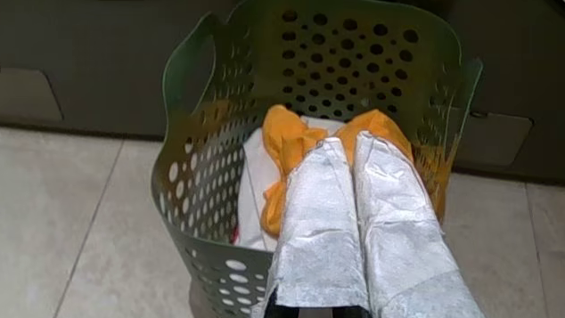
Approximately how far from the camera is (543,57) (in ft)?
2.387

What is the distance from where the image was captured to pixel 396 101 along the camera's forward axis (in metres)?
0.800

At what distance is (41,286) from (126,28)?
37.1 centimetres

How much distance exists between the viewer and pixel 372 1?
706 mm

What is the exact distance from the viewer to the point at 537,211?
0.889 metres

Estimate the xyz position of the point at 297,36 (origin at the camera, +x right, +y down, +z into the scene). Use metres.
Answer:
(0.018, -0.161, 0.765)

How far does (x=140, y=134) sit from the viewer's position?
0.948 m

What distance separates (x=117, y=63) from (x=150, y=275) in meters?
0.304

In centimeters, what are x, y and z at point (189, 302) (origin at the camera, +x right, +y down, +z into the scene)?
(-12.7, 19.4, 77.7)

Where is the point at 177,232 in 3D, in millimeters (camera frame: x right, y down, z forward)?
(-92, 64, 504)

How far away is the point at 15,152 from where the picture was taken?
37.06 inches

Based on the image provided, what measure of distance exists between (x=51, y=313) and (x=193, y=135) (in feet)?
1.134

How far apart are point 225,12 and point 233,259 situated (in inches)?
14.74

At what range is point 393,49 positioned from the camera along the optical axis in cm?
74.7

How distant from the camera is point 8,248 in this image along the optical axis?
2.721 ft

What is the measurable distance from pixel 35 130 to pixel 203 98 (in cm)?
46.7

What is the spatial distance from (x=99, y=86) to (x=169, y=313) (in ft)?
1.154

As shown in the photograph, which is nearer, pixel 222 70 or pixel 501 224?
pixel 222 70

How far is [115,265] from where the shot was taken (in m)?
0.814
